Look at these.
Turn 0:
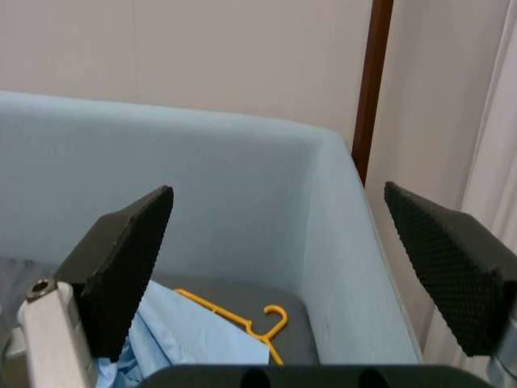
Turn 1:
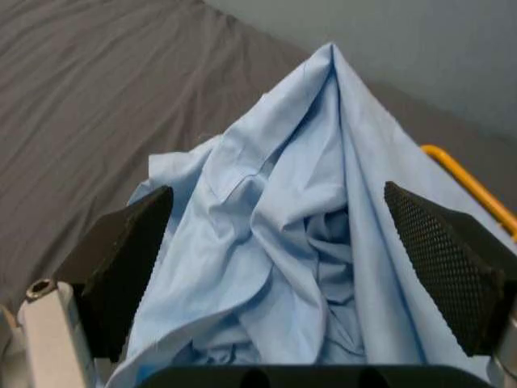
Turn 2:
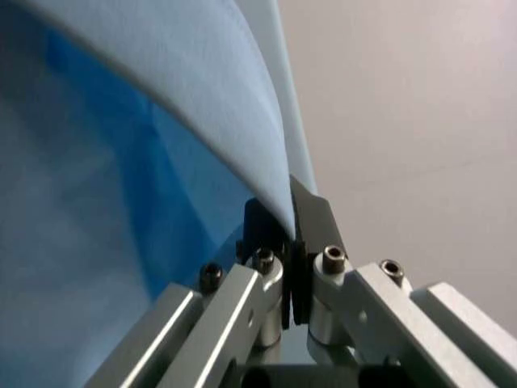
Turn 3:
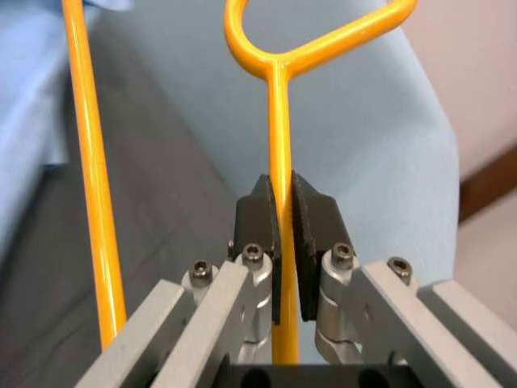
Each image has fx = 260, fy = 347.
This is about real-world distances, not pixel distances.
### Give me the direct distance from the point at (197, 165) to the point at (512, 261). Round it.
74 centimetres

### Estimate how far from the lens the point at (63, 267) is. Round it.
25 centimetres

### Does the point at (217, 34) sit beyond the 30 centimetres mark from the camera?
Yes

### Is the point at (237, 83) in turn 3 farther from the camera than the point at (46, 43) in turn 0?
No

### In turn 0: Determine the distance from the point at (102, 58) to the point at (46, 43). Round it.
19 centimetres

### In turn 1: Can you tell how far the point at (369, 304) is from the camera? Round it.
18 centimetres

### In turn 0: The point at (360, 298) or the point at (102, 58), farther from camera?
The point at (102, 58)

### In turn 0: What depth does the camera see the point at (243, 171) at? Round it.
78 centimetres

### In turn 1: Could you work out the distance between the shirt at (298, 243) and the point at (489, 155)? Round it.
35 centimetres

